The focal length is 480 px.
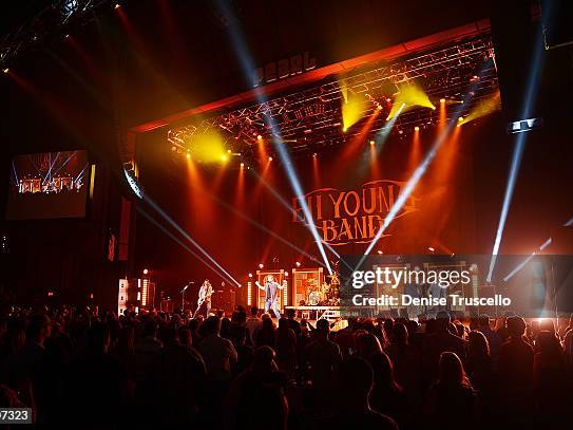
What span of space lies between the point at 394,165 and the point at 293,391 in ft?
52.6

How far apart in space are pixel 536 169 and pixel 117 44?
12302 mm

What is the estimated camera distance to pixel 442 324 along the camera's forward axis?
5.23 meters

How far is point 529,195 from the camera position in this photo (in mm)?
14198

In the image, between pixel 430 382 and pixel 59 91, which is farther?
pixel 59 91

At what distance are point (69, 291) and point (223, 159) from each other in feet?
26.1

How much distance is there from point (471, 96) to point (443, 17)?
18.6 ft

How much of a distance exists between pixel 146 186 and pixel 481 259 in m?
12.2

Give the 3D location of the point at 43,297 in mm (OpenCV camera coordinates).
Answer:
(-9004, 3054, 17598)

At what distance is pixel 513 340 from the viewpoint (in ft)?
13.8

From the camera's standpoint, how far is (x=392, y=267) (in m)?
18.2

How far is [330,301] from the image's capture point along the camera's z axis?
1810cm

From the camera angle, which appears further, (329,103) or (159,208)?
(159,208)

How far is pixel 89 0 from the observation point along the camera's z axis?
1292 cm

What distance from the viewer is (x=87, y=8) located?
42.6 ft

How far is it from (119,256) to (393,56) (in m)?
11.7

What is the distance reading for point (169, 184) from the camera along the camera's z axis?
2005 cm

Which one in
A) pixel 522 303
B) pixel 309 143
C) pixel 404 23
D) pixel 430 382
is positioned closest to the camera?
pixel 430 382

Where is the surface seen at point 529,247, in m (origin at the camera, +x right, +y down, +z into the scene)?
(7.32, 0.99, 14.46)

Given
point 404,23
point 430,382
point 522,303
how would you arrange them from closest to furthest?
point 430,382
point 404,23
point 522,303

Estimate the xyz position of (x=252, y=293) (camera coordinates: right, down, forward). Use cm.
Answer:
(-150, 348, 2122)

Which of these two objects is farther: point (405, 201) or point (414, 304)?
point (405, 201)

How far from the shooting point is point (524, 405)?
372 cm
